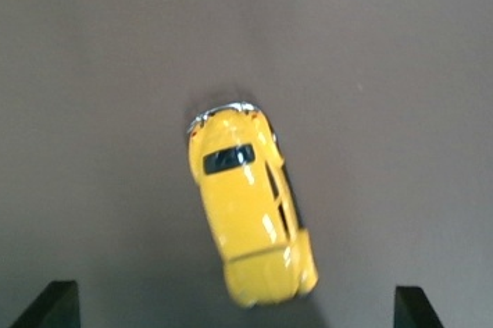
- Robot self-check: advance 4.7 cm in gripper direction; still short of the car located at x=250, y=207?
- Yes.
